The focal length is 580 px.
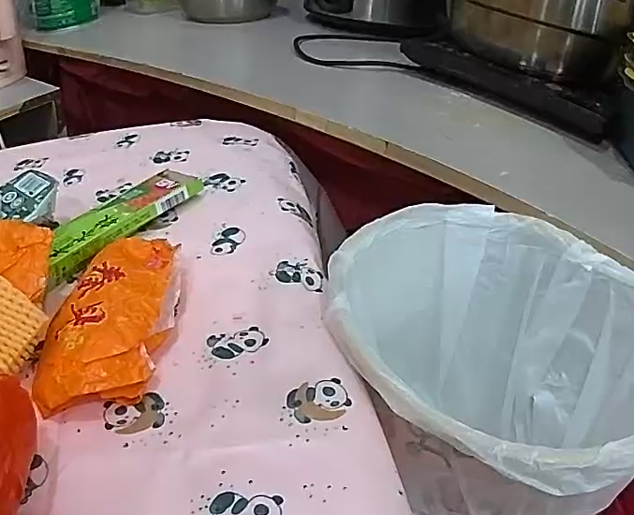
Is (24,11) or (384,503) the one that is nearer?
(384,503)

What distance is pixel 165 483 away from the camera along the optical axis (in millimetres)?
261

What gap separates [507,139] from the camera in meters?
0.581

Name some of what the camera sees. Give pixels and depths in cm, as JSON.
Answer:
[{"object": "bin", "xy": [507, 360], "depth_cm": 50.8}]

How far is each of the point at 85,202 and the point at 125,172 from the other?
2.25 inches

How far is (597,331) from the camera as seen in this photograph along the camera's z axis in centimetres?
42.7

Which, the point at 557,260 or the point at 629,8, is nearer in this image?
the point at 557,260

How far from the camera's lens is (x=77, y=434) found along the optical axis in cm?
28.2

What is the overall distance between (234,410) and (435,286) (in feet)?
0.816

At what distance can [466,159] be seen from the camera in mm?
523

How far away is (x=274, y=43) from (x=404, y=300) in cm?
50.3

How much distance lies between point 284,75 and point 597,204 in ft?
1.286

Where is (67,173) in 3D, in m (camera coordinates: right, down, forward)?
(-0.239, -0.090, 0.527)

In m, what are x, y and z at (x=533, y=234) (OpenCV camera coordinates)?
(0.176, -0.024, 0.454)

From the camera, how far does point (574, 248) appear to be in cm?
43.3

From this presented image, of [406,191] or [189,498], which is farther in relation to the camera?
[406,191]

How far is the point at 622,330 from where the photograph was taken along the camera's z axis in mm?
402

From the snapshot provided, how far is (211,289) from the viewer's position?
0.387 metres
